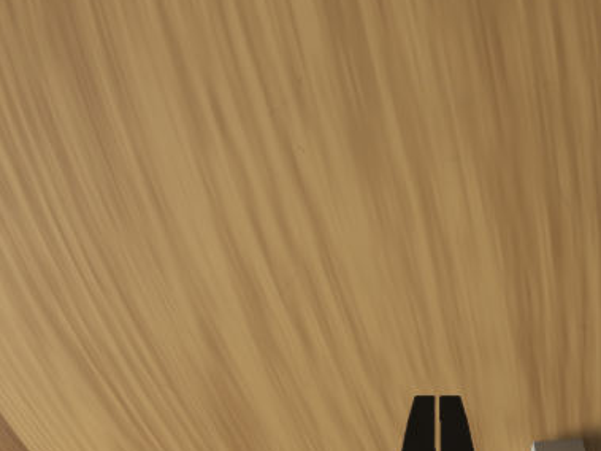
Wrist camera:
Is pixel column 424, row 250 less than 70mm away from where the picture was taken?

no

Estimate, in the real 3D scene, the distance from pixel column 235, row 61 to pixel column 524, row 172. Tell me briefly.

The distance from pixel column 235, row 61 to pixel column 524, row 172 is 95mm.

I'd like the distance from the camera to pixel column 114, row 113. Tell me briefly.

Relative to the camera, pixel column 114, row 113 sits at a depth of 179mm.

Camera distance of pixel column 568, row 126? Tell me briefly.

Pixel column 568, row 126 appears at a camera distance of 148mm.

